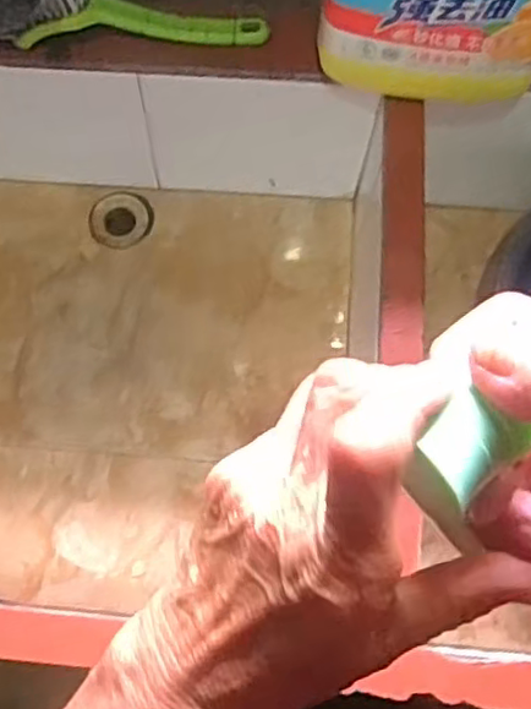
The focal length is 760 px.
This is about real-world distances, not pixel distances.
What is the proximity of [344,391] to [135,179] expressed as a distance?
0.887m

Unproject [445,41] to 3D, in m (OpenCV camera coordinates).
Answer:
(0.137, -0.238, 0.605)

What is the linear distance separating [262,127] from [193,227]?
4.93 inches

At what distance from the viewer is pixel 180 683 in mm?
228

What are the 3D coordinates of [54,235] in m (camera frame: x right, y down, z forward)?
(-0.231, -0.130, 0.836)

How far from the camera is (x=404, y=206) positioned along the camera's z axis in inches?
25.04

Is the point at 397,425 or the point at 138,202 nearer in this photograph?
the point at 397,425

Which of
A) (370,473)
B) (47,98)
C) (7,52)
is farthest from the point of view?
(47,98)

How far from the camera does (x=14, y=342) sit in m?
0.791

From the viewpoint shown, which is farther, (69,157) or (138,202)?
(69,157)

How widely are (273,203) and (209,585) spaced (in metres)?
0.670

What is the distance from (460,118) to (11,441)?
533 millimetres

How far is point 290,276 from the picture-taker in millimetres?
810

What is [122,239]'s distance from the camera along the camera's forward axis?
83.3 cm

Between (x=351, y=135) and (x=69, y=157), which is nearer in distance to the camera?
(x=351, y=135)

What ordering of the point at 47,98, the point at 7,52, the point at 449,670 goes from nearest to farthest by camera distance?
the point at 449,670
the point at 7,52
the point at 47,98

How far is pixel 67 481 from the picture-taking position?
28.53 inches

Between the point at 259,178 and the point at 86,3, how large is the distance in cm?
25.6

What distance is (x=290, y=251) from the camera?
0.821 metres

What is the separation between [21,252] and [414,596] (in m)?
0.702

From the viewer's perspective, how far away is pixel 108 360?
77.3 cm

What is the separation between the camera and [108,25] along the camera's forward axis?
2.266 feet

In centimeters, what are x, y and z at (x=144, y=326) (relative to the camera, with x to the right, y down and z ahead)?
(-12.5, -2.9, 78.7)
